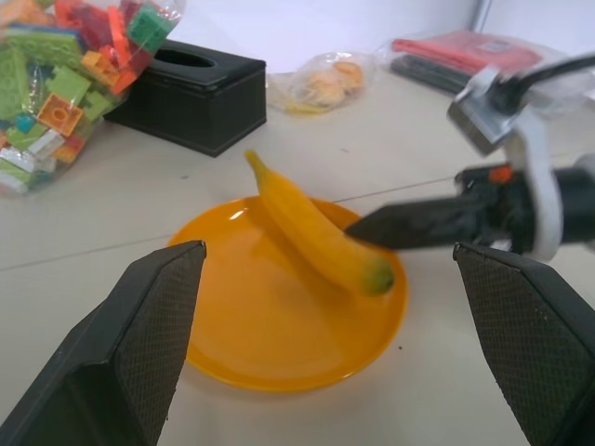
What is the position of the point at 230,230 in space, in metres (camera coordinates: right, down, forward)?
(-0.061, 0.006, 0.333)

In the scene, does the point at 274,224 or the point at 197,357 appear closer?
the point at 197,357

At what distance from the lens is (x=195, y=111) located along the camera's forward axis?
1.381ft

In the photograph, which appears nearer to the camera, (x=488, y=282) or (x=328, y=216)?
(x=488, y=282)

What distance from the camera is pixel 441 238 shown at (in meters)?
0.216

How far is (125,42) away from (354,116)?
32.0 cm

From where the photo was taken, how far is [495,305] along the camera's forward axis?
0.269 ft

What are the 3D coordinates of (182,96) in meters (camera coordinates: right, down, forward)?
(-0.132, -0.148, 0.420)

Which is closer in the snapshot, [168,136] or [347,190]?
[347,190]

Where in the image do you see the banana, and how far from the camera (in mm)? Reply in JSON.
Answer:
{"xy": [316, 232], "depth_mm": 284}

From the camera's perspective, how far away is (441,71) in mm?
641

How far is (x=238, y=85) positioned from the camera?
17.20 inches

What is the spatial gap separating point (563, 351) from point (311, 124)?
19.59 inches

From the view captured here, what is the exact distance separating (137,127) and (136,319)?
48.4 centimetres

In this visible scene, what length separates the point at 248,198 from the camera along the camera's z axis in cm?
34.9

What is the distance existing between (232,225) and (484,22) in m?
1.027

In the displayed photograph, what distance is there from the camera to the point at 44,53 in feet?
1.196

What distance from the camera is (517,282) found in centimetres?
7.4
